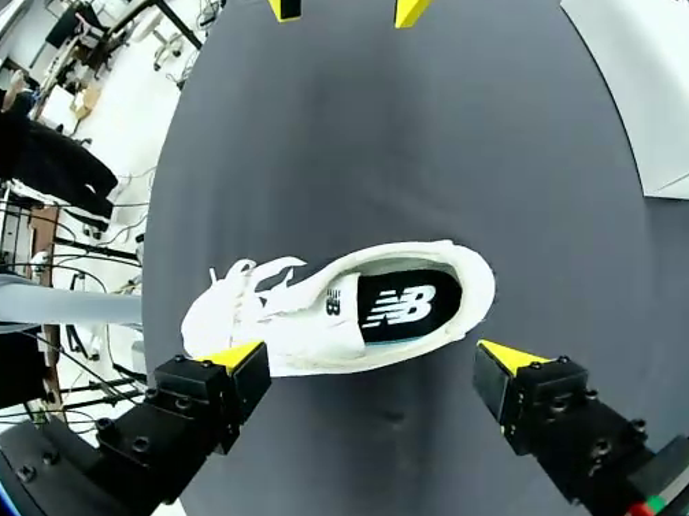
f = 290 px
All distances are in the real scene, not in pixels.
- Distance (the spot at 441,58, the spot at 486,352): 34.4 centimeters.
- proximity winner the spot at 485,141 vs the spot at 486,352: The spot at 486,352.
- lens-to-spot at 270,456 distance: 27.3 centimeters.
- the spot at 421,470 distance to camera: 23.4 centimeters.
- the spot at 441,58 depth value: 27.8 centimeters.
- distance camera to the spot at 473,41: 27.1 centimeters.
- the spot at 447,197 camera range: 26.0 centimeters.
